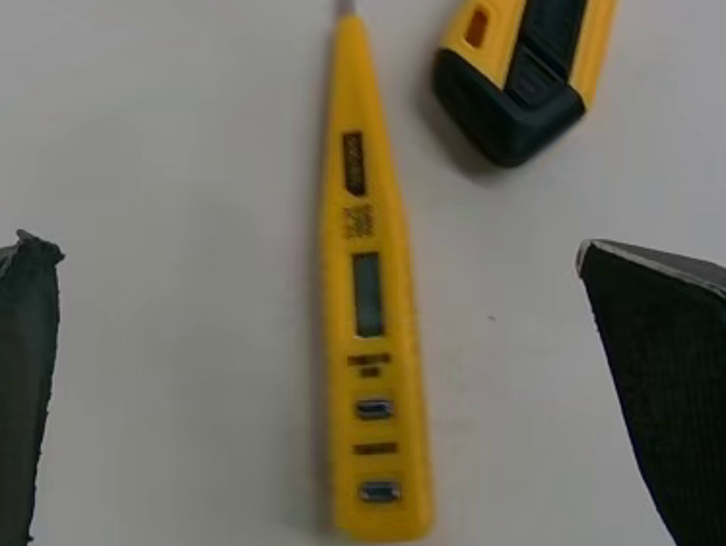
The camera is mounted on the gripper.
**So is pixel (404, 519) further from the camera than 27 centimetres, would you say? Reply YES or NO.**
NO.

**Is pixel (692, 463) less than 3.4 centimetres out from the lens? Reply YES or NO.**
NO.

**Checking: how far is pixel (404, 519) from pixel (552, 193) in centimeters? Round it. Just the number.**
8

**Report the depth value at pixel (591, 82). Report lengths in centimeters. Round it. Just the number.**
17

